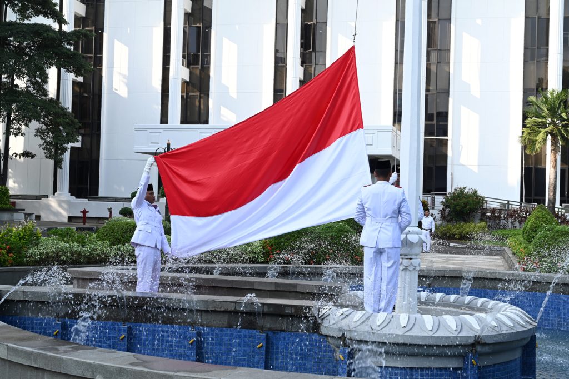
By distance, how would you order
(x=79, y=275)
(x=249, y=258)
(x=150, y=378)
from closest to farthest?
(x=150, y=378), (x=79, y=275), (x=249, y=258)

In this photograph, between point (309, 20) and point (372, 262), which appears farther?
point (309, 20)

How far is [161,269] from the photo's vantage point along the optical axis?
1134cm

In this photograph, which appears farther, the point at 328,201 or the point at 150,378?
the point at 328,201

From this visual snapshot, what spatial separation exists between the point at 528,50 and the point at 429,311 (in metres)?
33.3

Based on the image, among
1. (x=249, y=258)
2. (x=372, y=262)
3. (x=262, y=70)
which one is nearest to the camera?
(x=372, y=262)

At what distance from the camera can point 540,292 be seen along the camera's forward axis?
1005 centimetres

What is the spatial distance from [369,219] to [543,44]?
33882 millimetres

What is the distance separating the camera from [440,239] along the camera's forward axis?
96.0ft

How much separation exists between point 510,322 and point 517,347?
12.8 inches

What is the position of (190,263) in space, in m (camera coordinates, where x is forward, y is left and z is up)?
(12.73, 1.86, -1.47)

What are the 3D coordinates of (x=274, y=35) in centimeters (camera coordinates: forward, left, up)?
(3775, 60, 902)

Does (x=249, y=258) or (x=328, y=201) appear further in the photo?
(x=249, y=258)

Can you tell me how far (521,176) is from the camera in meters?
36.2

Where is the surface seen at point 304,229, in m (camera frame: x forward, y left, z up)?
(13.20, -0.40, -0.83)

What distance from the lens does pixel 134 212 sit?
28.2ft

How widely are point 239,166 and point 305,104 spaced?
105 cm

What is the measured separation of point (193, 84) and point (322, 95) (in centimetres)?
3323

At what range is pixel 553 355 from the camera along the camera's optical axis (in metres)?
8.00

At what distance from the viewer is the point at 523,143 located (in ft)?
114

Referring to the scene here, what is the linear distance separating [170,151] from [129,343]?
2293 mm

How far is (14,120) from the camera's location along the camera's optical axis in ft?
102

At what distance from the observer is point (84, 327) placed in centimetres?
721
